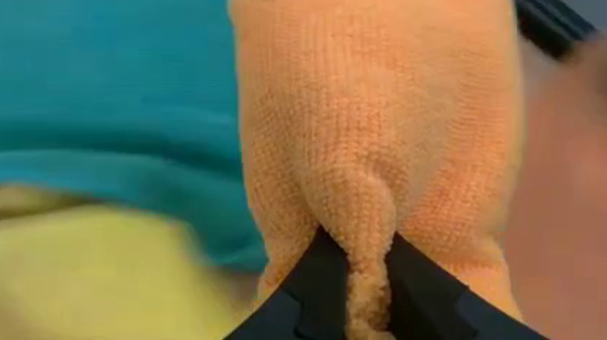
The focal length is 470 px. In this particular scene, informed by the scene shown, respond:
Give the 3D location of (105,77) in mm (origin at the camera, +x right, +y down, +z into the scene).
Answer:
(-99, -46, 238)

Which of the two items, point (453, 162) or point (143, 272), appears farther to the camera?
point (143, 272)

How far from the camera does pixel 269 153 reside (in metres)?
0.11

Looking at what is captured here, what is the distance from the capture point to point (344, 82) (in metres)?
0.10

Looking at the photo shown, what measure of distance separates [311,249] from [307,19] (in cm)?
5.1

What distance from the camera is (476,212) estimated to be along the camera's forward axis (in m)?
0.11

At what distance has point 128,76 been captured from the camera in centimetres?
24.2

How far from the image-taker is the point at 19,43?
0.753 ft

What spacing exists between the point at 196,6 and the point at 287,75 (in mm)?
185

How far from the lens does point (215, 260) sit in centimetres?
22.0

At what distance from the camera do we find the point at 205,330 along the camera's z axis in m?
0.21

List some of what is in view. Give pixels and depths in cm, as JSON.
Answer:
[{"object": "soft orange microfiber towel", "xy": [372, 97], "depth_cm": 9.8}]

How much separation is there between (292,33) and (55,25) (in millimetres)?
185

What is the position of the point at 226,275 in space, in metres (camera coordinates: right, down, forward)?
(-0.036, 0.049, 0.220)

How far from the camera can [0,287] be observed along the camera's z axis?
0.20 metres

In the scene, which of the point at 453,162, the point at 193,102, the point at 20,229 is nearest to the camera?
the point at 453,162

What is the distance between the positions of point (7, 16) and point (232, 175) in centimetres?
13.4

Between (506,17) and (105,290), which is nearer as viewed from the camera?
(506,17)
